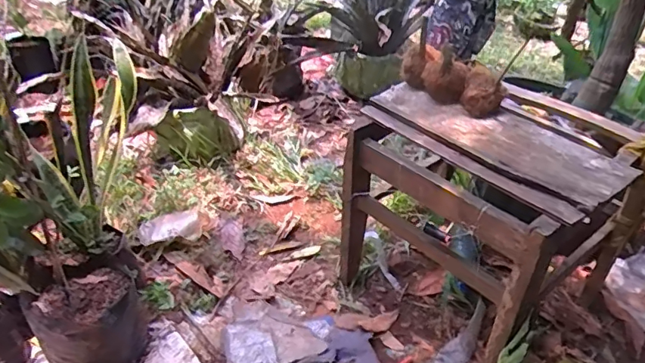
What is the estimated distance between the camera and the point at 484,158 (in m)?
0.846

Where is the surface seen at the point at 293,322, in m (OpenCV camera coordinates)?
(-0.070, 0.334, 1.150)

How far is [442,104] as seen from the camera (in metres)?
1.013

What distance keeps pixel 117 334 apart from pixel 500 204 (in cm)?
97.7

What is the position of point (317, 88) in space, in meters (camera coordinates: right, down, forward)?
(-0.021, -0.421, 2.282)

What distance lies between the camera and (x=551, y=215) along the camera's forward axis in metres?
0.729

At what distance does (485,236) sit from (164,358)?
0.721 meters

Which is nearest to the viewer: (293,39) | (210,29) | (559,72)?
(210,29)

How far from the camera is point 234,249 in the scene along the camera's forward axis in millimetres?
1363

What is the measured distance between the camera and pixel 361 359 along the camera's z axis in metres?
1.018

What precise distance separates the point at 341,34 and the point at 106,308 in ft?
5.589

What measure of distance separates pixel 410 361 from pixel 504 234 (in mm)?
421

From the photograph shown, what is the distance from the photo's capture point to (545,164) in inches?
32.70

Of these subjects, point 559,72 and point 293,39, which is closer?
point 293,39

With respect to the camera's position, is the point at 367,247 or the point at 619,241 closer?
the point at 619,241

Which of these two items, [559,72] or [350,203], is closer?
[350,203]

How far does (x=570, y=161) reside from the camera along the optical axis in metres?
0.810

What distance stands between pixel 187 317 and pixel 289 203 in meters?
0.528

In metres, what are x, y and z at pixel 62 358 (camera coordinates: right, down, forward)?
(-0.513, 0.349, 0.955)

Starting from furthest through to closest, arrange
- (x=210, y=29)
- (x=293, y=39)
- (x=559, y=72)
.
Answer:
1. (x=559, y=72)
2. (x=293, y=39)
3. (x=210, y=29)

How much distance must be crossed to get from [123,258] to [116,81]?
417 mm

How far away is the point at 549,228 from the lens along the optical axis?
2.331 ft

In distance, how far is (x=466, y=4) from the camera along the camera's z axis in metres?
1.047
